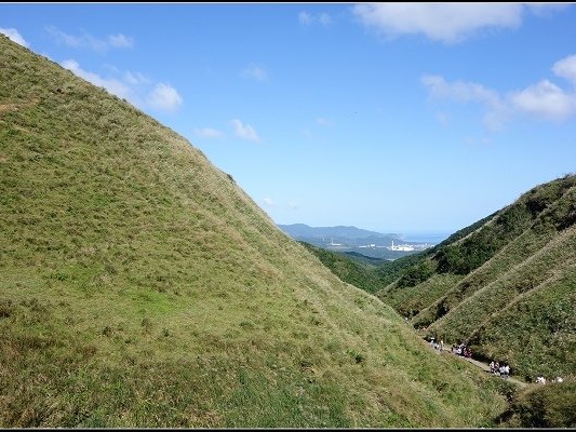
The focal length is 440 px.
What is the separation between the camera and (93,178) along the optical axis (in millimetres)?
36548

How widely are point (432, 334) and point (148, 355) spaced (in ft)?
149

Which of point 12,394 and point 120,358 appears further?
point 120,358

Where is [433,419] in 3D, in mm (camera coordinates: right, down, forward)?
(7347, 10262, 21967)

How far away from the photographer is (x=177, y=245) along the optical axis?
31382 mm

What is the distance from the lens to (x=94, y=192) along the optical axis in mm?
34665

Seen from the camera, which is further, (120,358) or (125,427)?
(120,358)

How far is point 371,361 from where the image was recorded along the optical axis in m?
26.2

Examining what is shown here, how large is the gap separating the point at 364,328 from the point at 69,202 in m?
24.3

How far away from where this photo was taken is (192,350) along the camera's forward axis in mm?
20961

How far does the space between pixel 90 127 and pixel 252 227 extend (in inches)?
785

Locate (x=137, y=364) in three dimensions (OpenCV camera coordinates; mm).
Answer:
(-6475, 6408, 18915)

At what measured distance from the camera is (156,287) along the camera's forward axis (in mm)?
25974

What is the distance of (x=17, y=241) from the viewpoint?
87.6ft

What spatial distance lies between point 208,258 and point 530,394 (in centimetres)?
2241

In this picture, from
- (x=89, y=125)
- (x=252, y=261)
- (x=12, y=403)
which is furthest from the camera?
(x=89, y=125)

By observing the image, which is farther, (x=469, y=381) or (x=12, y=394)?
(x=469, y=381)

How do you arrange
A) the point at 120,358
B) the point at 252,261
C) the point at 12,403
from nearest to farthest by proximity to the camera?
1. the point at 12,403
2. the point at 120,358
3. the point at 252,261

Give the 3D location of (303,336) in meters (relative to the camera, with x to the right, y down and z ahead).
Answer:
(0.88, 6.97, 25.29)

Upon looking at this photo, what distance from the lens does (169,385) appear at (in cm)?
1836

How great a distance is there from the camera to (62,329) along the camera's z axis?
20.1 metres

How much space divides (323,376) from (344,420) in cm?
320

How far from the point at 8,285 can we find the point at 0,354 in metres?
6.09
